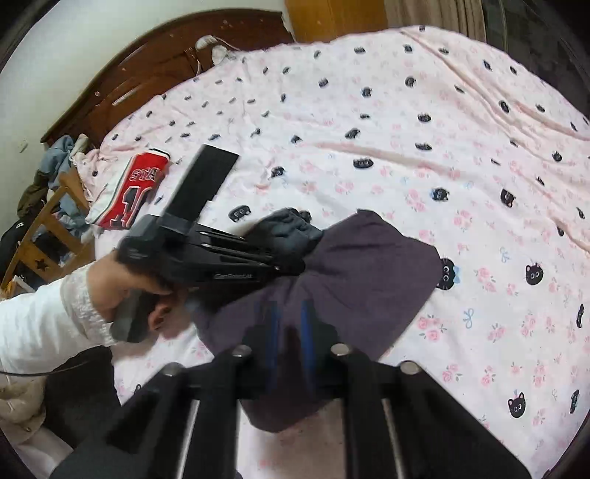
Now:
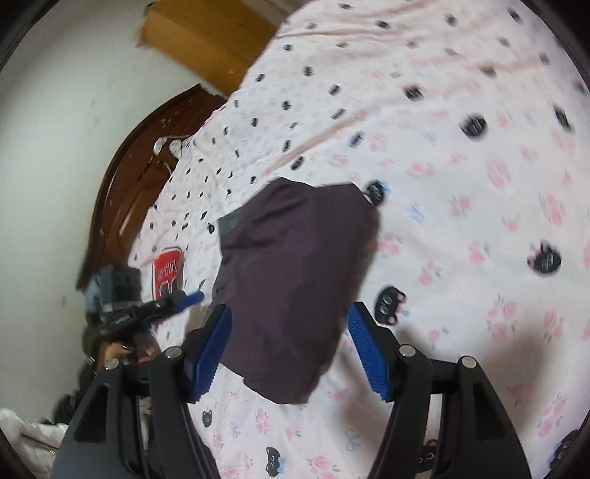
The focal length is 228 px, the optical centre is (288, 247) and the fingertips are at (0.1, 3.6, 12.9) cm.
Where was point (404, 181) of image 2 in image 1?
[471, 279]
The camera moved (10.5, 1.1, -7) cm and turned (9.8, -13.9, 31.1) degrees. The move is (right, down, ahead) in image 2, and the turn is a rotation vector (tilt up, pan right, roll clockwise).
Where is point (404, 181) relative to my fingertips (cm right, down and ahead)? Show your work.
Same point in image 1: (471, 279)
Lens distortion: too large to triangulate
Estimated depth ≈ 20.2 cm
Right of the camera ≈ 11.7 cm
Down from the camera ≈ -6.7 cm
Offset = (right, down, depth) − fingertips = (11.7, -6.7, 20.2) − (0.1, 3.6, 12.9) = (11.6, -10.3, 7.3) cm
Would the fingertips close on that exact spot? no
